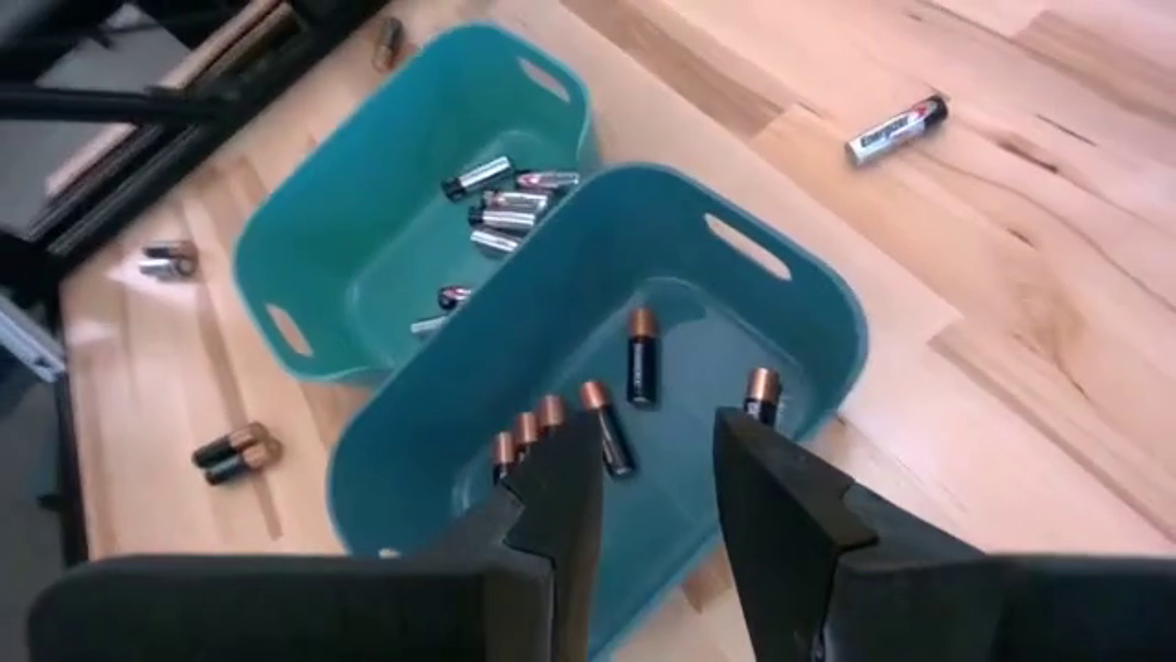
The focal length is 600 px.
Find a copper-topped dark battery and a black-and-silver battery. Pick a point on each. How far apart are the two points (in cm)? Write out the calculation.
Copper-topped dark battery: pixel (594, 396), depth ≈ 29.7 cm
Black-and-silver battery: pixel (925, 116), depth ≈ 30.0 cm
Gap across the image ≈ 21.8 cm
Depth gap = 30.0 - 29.7 = 0.3 cm
Distance = √(gap across the image² + depth gap²) = √(21.8² + 0.3²) = 21.8 cm
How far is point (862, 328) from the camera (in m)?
0.198
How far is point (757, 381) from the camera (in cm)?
27.2
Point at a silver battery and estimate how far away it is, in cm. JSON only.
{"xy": [491, 239], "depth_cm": 36.5}
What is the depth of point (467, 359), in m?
0.277
